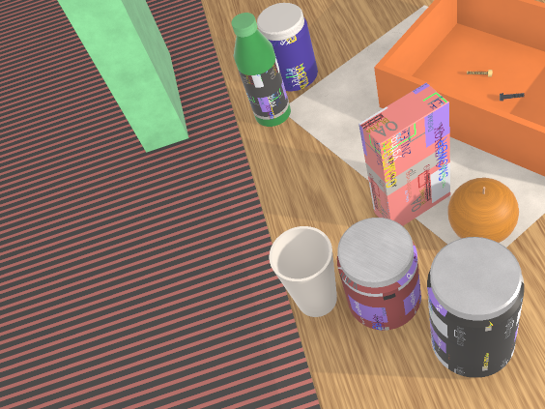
(1) The box at (408, 155) to the jar at (474, 306), how far, in mm? No need to be exact.
Solution: 198 millimetres
(2) For the log: distance between the bottle at (259, 72) and the point at (274, 43), in mm? No need to be exact.
Solution: 65 millimetres
(3) In terms of distance from the camera, does the bottle at (259, 72) exceed the box at (408, 155)?
Solution: yes
(4) how far away is the jar at (474, 306) from the camera in this shot
[mm] No need to be exact.
Solution: 565 millimetres
